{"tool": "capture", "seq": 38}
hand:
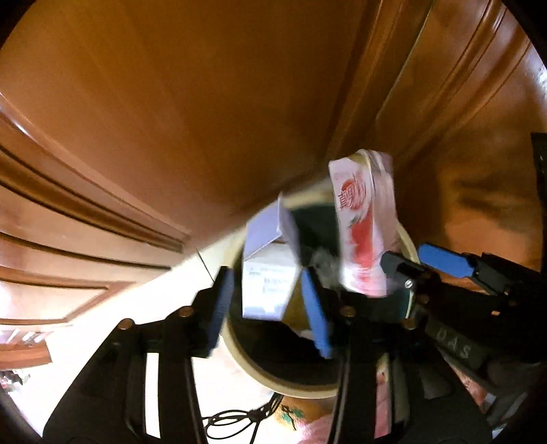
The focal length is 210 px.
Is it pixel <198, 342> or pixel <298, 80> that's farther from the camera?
pixel <298, 80>
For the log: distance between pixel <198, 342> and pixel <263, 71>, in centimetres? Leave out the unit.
16.0
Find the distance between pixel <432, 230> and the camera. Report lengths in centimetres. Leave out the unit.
25.6
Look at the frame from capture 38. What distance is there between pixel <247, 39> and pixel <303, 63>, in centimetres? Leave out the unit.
5.7
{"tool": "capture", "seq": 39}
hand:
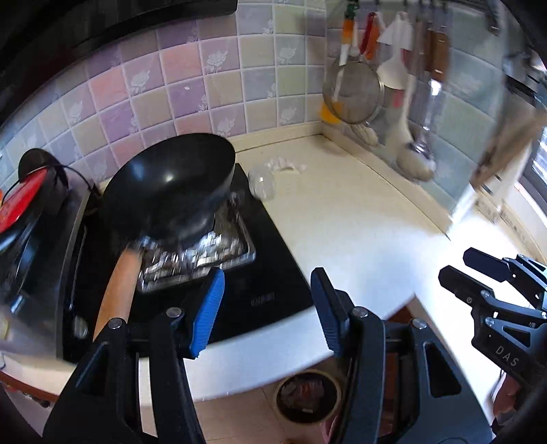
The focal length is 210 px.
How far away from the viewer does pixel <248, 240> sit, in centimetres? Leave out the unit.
35.9
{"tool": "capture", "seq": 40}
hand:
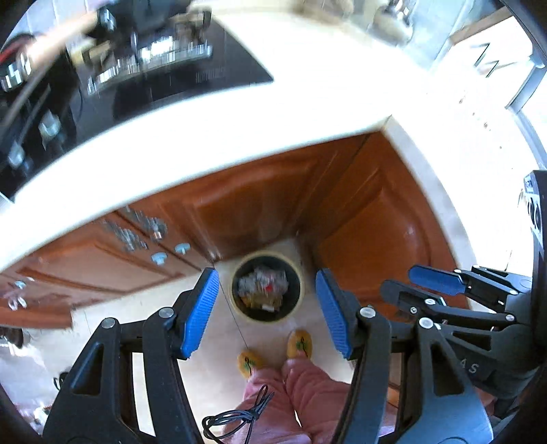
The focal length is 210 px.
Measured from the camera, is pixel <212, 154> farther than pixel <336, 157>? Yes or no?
No
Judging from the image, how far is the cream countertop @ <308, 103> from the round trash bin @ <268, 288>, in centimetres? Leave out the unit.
69.5
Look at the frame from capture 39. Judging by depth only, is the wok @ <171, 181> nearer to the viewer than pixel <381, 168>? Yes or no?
Yes
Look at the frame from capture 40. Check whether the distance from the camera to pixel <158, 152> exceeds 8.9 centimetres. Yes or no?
Yes
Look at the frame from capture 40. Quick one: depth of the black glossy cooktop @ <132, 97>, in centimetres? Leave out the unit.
21.7
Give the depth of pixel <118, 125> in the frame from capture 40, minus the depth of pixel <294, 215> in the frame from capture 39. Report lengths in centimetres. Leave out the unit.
-20.9
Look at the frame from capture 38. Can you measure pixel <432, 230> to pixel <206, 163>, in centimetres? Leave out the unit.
32.9
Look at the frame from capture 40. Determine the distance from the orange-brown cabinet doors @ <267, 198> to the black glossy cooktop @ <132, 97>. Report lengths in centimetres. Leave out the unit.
29.0
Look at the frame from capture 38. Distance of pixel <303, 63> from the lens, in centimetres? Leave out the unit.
13.0
